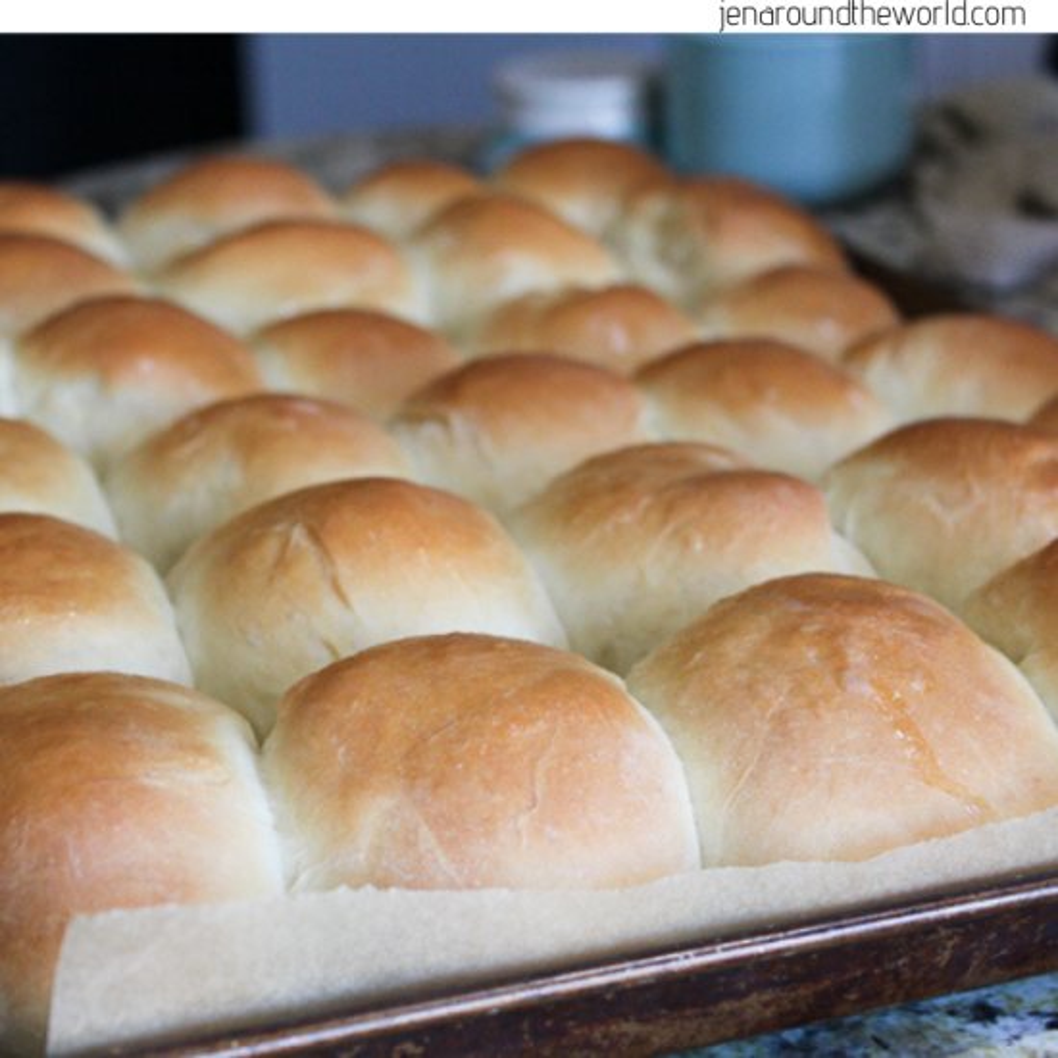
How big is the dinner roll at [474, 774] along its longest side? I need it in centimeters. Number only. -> 7.0
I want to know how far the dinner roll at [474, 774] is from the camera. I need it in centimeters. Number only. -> 43.1
